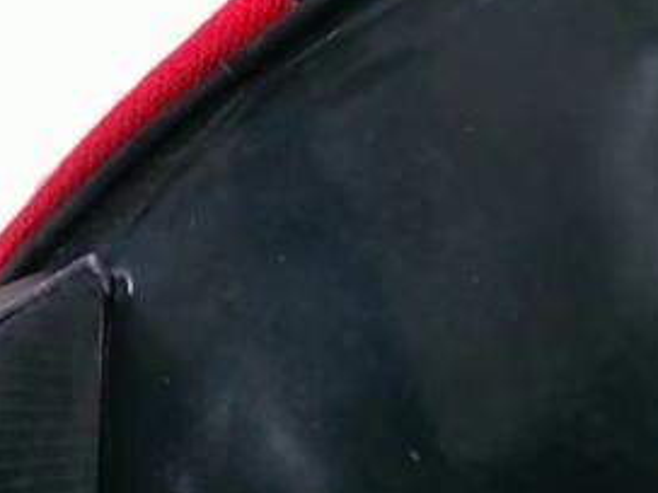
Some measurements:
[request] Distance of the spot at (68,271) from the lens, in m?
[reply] Around 0.088 metres.
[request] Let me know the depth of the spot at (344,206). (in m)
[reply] 0.098 metres, roughly.
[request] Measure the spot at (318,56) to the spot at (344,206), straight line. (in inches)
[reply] Looks like 0.7 inches.
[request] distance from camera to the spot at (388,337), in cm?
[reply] About 9.4 centimetres from the camera.
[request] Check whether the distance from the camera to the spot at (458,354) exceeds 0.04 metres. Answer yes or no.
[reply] Yes.
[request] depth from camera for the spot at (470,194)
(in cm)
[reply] Estimated at 9.8 centimetres.
